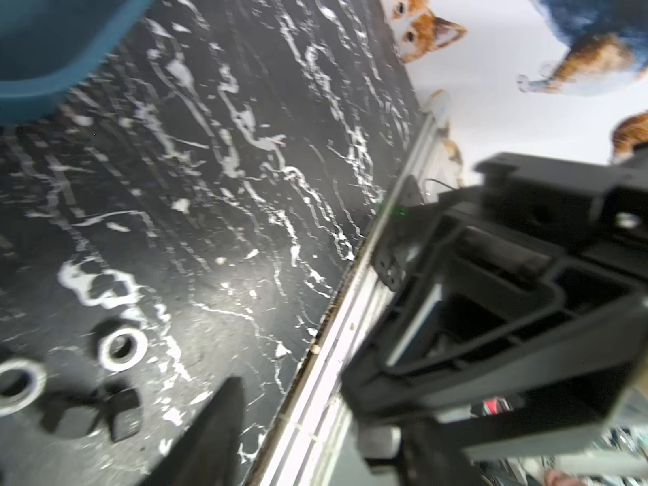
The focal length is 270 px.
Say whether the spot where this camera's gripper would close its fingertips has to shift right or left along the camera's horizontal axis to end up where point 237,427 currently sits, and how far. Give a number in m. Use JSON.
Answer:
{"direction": "left", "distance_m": 0.026}

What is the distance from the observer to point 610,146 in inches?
19.34

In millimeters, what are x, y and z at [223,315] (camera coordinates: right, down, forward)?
(-83, 55, 223)

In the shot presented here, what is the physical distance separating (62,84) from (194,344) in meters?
0.165

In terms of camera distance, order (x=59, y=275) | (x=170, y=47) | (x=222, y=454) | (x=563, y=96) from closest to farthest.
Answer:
(x=222, y=454) → (x=59, y=275) → (x=170, y=47) → (x=563, y=96)

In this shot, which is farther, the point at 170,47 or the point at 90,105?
the point at 170,47

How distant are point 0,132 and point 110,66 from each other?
73 mm

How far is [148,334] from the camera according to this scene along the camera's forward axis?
18.4 centimetres

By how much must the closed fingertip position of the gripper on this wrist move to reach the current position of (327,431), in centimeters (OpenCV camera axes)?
(0.5, 14.4, 20.4)

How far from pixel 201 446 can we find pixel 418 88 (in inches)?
25.24

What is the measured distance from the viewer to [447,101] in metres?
0.556

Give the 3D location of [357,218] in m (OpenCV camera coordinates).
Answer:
(0.044, -0.031, 0.365)

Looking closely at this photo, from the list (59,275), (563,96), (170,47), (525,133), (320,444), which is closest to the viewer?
(59,275)

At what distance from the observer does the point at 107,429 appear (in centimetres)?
16.5

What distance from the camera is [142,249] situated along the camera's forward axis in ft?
0.604

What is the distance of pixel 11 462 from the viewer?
0.137 metres

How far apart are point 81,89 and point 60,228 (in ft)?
0.270

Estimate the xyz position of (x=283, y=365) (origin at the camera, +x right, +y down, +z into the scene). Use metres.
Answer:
(-0.040, 0.111, 0.264)

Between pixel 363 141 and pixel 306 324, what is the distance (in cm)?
24.9

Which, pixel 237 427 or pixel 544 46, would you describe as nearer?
pixel 237 427

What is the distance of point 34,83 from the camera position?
4.10 inches

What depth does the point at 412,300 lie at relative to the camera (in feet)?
0.338

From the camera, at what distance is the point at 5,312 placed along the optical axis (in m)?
0.138

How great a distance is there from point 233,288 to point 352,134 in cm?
25.2

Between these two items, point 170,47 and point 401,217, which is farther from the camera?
point 401,217

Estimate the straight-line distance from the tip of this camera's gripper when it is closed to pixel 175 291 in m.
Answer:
0.148

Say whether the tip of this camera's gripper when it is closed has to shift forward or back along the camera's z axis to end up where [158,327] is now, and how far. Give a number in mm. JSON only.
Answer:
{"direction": "forward", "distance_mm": 92}
